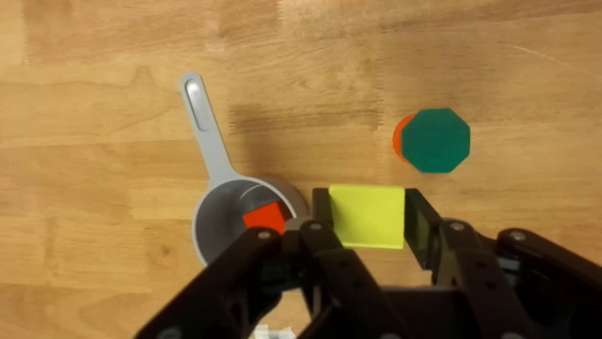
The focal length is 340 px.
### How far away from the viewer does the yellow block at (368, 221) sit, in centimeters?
15.6

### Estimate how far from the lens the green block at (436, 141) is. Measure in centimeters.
19.7

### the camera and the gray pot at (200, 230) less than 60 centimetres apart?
yes

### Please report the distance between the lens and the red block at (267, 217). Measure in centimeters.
27.5

